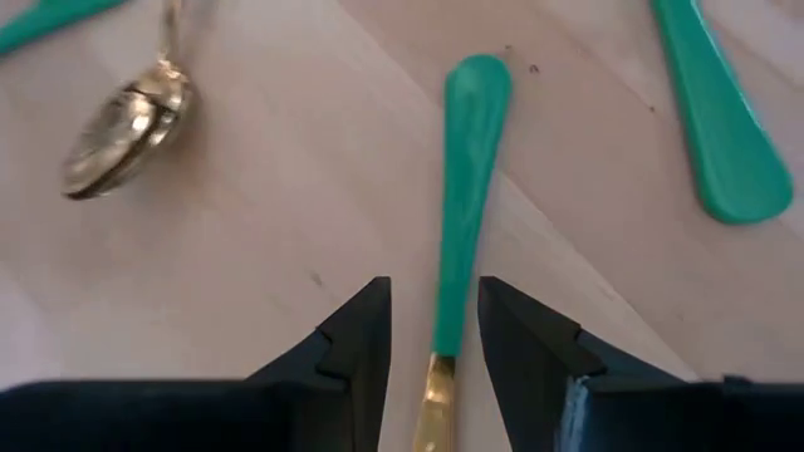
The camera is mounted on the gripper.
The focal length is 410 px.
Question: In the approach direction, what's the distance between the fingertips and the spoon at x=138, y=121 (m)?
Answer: Around 0.064 meters to go.

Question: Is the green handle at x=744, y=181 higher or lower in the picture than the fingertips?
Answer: In the picture, the green handle at x=744, y=181 appears higher than the fingertips.

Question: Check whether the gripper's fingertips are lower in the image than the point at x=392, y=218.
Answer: Yes.

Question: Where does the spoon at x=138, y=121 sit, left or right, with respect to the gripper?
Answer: Confirmed: left.

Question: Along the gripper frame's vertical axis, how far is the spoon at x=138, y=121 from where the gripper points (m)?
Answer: Moving 0.038 meters up aligns it.

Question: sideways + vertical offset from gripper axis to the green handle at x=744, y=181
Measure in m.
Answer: Correction is 0.089 meters to the right and 0.026 meters up.

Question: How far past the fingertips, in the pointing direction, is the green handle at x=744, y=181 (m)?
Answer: 0.019 meters.

